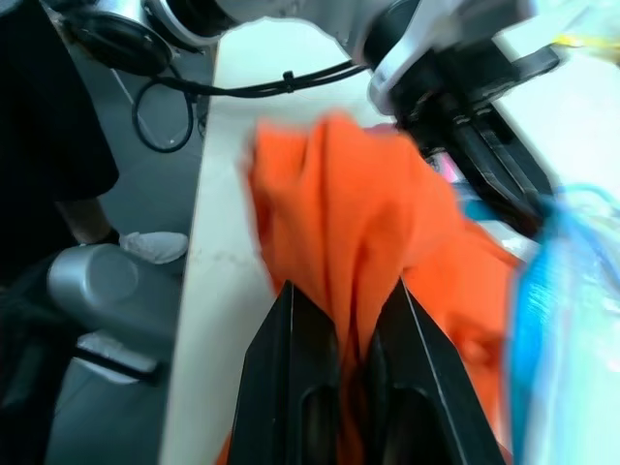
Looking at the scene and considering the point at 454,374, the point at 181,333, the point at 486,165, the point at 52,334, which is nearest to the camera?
the point at 454,374

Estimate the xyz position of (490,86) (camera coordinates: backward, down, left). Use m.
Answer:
(-0.164, -0.063, -0.080)

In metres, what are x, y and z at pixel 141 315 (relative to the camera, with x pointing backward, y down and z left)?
(-0.401, 0.088, 0.172)

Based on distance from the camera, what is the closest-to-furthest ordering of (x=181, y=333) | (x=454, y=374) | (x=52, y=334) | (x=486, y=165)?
(x=454, y=374), (x=486, y=165), (x=181, y=333), (x=52, y=334)

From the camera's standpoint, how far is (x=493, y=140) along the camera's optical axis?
6.57 inches

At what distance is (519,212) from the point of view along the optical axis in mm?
149

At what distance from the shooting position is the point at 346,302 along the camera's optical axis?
0.221 ft

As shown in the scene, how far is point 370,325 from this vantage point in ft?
0.218

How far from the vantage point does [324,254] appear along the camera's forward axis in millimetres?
71

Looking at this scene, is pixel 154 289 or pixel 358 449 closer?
pixel 358 449

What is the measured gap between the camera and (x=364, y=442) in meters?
0.066

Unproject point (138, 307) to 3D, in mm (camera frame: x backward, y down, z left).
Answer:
(-396, 79, 174)

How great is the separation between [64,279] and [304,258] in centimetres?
37.3

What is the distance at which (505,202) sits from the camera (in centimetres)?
15.3

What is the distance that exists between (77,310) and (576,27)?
66.8 centimetres

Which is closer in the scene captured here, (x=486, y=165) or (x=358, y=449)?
(x=358, y=449)

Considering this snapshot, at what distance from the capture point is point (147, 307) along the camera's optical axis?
40.9 centimetres

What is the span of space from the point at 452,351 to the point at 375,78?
172 millimetres

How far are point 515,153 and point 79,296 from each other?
0.375 metres

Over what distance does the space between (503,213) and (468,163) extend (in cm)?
2.6

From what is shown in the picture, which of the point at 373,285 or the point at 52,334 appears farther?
the point at 52,334

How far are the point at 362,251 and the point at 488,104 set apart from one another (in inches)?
5.41

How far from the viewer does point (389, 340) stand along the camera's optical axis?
2.52 inches
